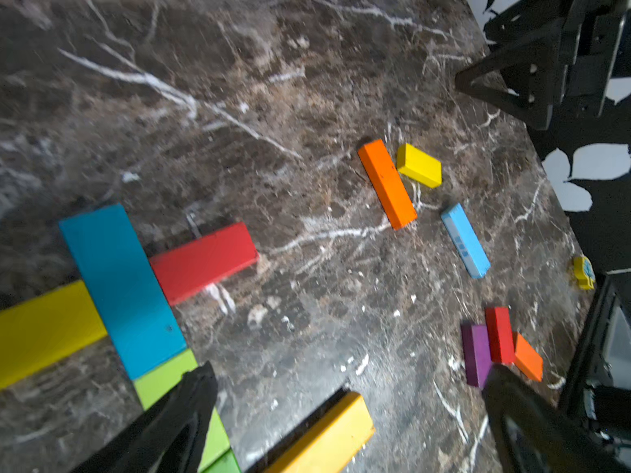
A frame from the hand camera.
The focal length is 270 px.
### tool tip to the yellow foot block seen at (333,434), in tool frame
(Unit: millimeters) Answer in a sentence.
For the jaws to reach the yellow foot block seen at (333,434), they need to travel 8 millimeters left, 129 millimeters down and 48 millimeters forward.

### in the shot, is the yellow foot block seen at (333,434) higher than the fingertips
No.

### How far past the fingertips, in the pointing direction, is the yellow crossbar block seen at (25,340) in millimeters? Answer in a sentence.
For the fingertips to be even with the yellow crossbar block seen at (25,340), the arm must advance 30 millimeters.

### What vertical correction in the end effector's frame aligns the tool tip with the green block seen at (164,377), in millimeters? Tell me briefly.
Move 55 millimeters down.

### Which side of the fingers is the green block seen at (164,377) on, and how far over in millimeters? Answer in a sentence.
The side offset from the fingertips to the green block seen at (164,377) works out to 102 millimeters left.

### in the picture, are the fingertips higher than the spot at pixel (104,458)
Yes.

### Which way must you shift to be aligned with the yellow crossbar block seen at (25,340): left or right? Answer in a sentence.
To reach the yellow crossbar block seen at (25,340), the hand has to go left.

